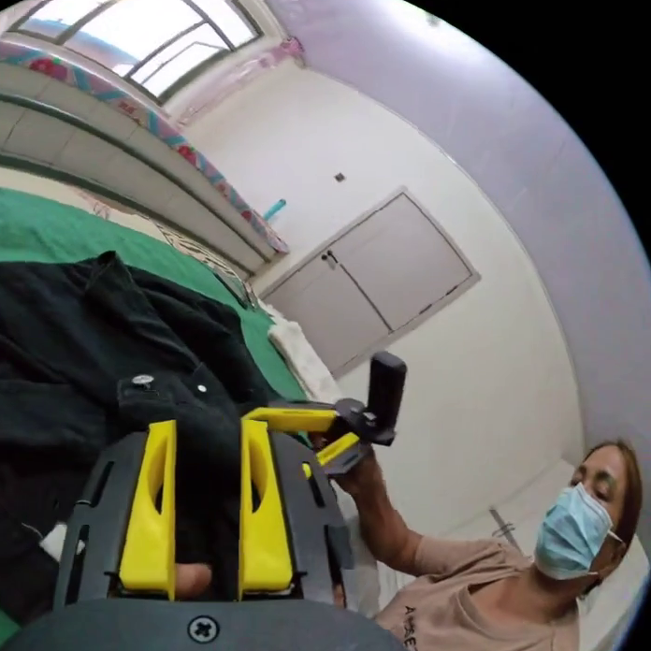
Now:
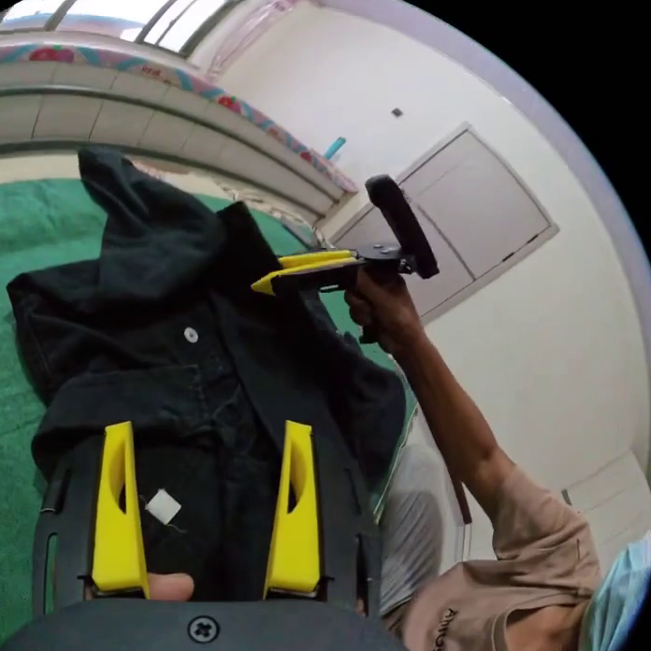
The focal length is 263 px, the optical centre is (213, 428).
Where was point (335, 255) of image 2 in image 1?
moved
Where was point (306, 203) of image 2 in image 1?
[239, 260]
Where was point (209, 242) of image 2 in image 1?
moved
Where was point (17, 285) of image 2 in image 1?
out of view
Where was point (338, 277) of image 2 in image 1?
moved
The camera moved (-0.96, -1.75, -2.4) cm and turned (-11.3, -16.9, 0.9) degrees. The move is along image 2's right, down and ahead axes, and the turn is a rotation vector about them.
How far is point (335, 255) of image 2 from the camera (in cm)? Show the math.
In image 1: it moved, so can't triangulate
Depth by eye ≈ 23.8 cm
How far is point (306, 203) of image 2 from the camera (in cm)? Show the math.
In image 1: (239, 260)
Lens distortion: too large to triangulate
Depth by eye ≈ 153.0 cm
